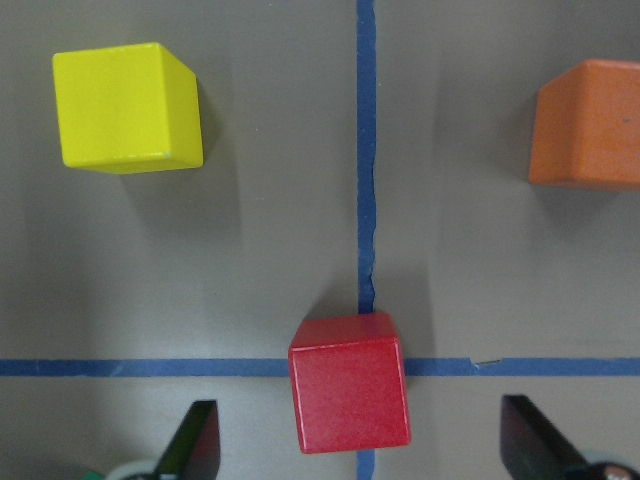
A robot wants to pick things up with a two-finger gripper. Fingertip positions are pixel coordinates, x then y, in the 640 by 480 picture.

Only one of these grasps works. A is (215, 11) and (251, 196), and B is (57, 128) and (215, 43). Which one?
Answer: B

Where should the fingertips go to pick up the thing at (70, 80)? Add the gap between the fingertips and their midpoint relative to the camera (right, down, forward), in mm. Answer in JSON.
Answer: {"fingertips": [[94, 184], [190, 51]], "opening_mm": 81, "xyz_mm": [-88, -59, 228]}

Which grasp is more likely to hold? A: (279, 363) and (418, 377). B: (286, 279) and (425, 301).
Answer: A

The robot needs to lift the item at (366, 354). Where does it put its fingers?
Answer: [[277, 380], [422, 365]]

